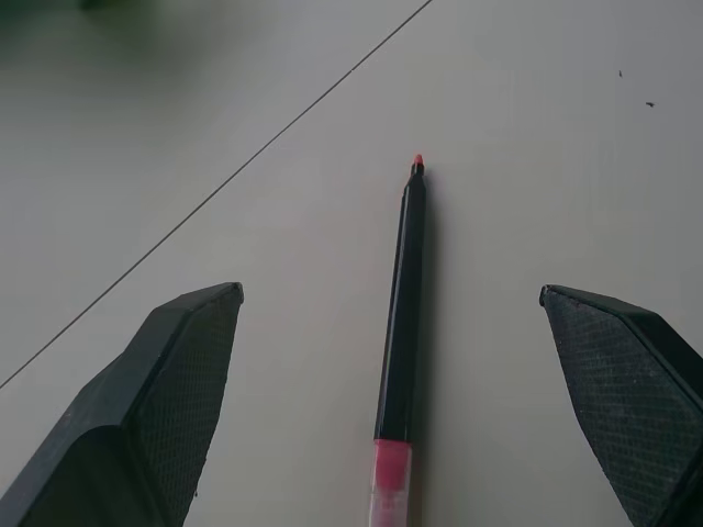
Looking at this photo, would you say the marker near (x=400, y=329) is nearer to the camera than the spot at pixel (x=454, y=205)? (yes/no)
Yes
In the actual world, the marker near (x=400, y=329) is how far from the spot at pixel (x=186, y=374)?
~7.9 cm
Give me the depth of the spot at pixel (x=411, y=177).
That's 16.8 cm.
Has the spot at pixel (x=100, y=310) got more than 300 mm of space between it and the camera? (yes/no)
No
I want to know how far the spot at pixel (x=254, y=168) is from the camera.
Roughly 18.5 cm from the viewpoint.
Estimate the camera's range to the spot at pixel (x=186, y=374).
7.0 cm, roughly.
